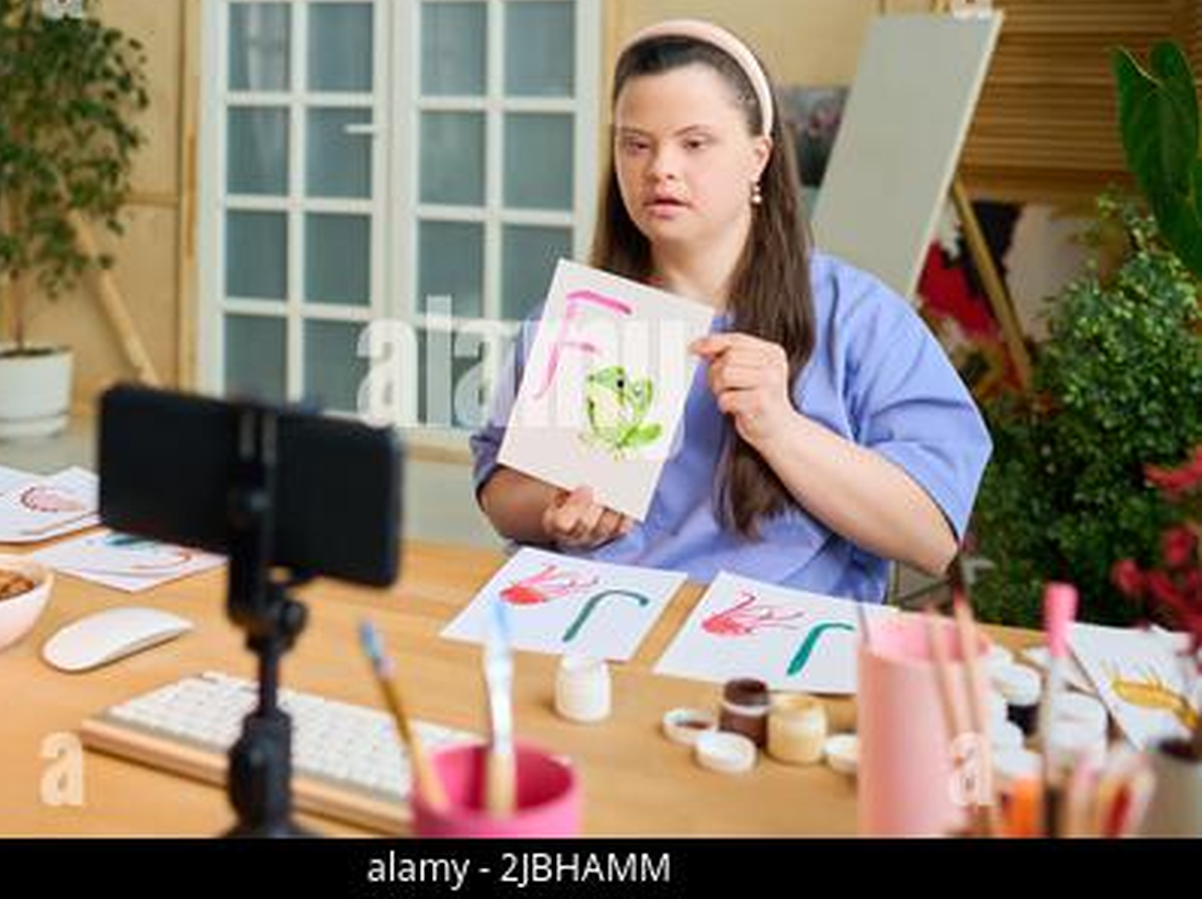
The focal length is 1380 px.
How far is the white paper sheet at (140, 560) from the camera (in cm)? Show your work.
Opposite edges: (33, 553), (223, 563)
Physical span parallel to the image plane ≈ 20.9 cm
Span in the image = √((223 − 33)² + (563 − 553)²) = 190 px
Distance from the camera = focal length × physical span ÷ span in the image = 1380 × 20.9 ÷ 190 = 151.8 cm
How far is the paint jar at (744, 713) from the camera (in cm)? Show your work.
Opposite edges: (757, 679), (757, 747)
Physical span parallel to the image plane ≈ 5.3 cm
Span in the image = 747 − 679 = 68 px
Distance from the camera = focal length × physical span ÷ span in the image = 1380 × 5.3 ÷ 68 = 107.6 cm
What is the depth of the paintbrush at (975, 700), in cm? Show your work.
Opposite edges: (964, 574), (987, 835)
Physical span parallel to the image plane ≈ 14.1 cm
Span in the image = √((987 − 964)² + (835 − 574)²) = 262 px
Distance from the camera = focal length × physical span ÷ span in the image = 1380 × 14.1 ÷ 262 = 74.3 cm
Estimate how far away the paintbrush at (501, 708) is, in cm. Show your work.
Opposite edges: (497, 599), (501, 816)
Physical span parallel to the image plane ≈ 11.2 cm
Span in the image = √((501 − 497)² + (816 − 599)²) = 217 px
Distance from the camera = focal length × physical span ÷ span in the image = 1380 × 11.2 ÷ 217 = 71.2 cm
